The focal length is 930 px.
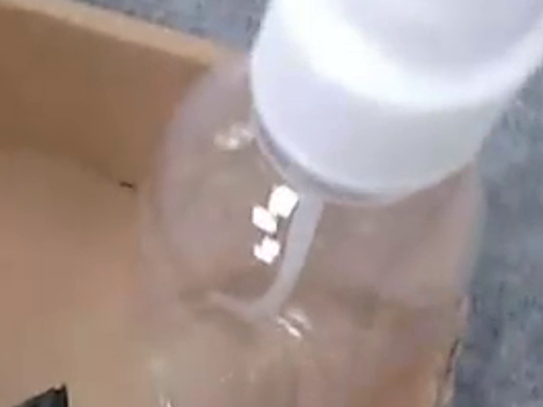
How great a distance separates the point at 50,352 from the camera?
19.3 cm

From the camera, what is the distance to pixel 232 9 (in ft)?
0.778

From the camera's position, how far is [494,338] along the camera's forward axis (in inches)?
8.17

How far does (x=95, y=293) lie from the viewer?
0.200 metres

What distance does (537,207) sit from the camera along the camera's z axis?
0.731 feet

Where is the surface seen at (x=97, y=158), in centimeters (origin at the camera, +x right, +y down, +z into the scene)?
(-3.9, -1.0, 20.7)

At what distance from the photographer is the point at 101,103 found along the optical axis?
190 mm

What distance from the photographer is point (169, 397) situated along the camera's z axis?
0.192 m

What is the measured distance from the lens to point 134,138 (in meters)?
0.196

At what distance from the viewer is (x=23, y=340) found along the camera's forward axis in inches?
7.60
